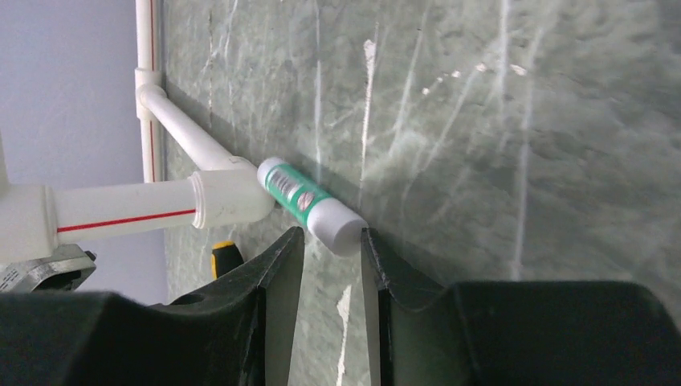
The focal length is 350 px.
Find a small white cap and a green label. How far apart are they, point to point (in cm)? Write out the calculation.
Small white cap: at (336, 224), depth ≈ 15.2 cm
Green label: at (296, 192), depth ≈ 17.5 cm
Offset in the image plane ≈ 2.5 cm
Depth offset = 17.5 - 15.2 = 2.3 cm
Distance = √(offset in the image plane² + depth offset²) = √(2.5² + 2.3²) = 3.4 cm
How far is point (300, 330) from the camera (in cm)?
21.7
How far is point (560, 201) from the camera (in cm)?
9.2
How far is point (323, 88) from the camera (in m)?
0.175
